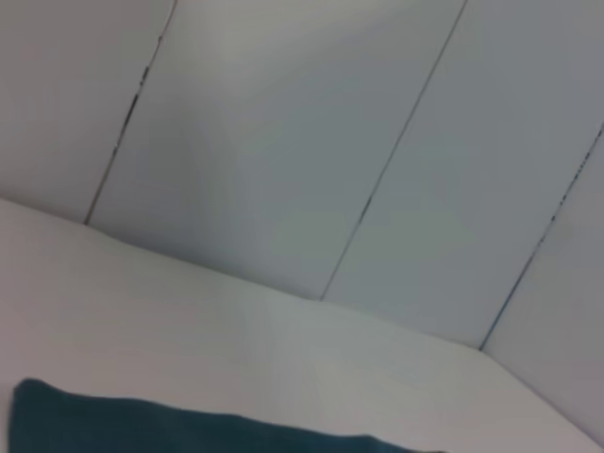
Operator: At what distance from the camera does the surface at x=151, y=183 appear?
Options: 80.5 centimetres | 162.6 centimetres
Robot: 80.5 centimetres
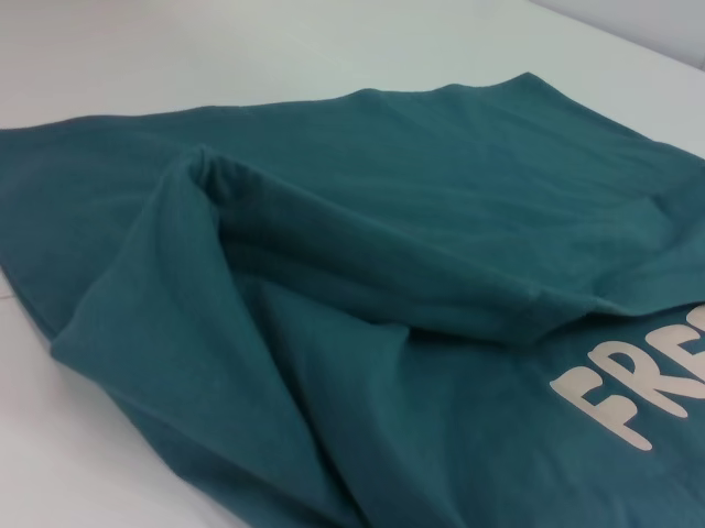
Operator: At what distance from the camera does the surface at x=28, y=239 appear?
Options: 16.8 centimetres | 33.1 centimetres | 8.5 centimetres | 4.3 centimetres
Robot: 33.1 centimetres
